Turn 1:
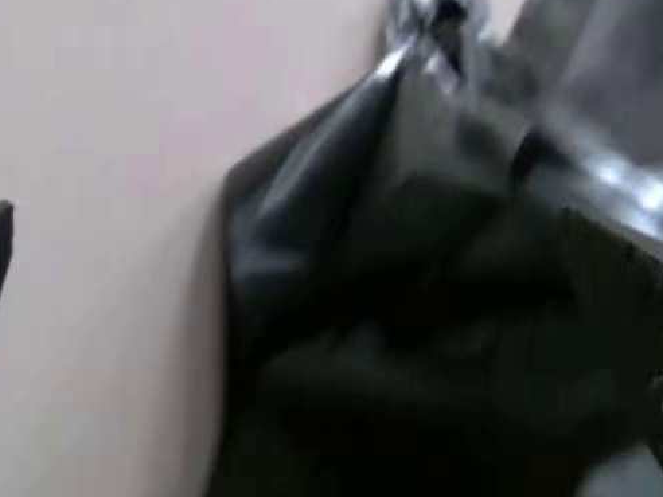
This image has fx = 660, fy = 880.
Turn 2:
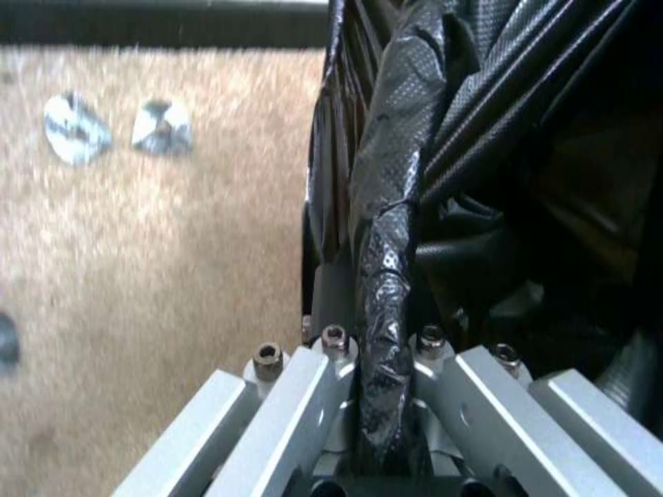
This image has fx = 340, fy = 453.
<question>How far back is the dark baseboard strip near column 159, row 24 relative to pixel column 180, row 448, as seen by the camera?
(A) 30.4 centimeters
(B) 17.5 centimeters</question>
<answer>A</answer>
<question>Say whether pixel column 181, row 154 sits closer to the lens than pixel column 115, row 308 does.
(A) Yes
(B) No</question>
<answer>B</answer>
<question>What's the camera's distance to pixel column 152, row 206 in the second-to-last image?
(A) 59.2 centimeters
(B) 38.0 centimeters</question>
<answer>B</answer>
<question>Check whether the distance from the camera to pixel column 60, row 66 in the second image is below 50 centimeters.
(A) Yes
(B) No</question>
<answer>A</answer>
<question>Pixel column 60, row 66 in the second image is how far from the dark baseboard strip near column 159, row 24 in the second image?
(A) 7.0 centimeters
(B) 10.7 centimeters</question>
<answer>B</answer>
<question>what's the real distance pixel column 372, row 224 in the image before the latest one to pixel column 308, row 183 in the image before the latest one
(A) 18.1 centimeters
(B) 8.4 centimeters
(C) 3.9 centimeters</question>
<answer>C</answer>
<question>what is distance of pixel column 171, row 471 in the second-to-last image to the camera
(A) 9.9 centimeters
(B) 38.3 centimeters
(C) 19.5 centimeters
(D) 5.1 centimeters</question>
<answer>B</answer>
